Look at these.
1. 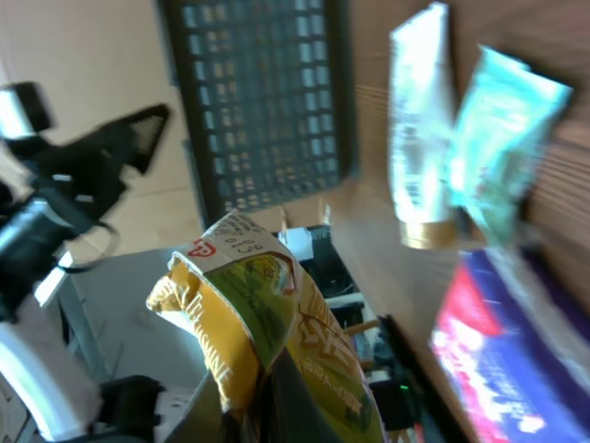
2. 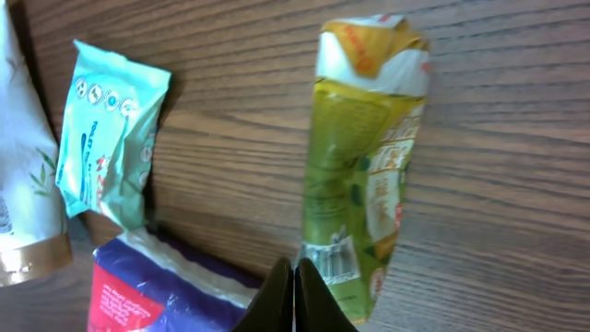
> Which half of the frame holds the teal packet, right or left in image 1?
right
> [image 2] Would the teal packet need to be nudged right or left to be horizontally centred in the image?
right
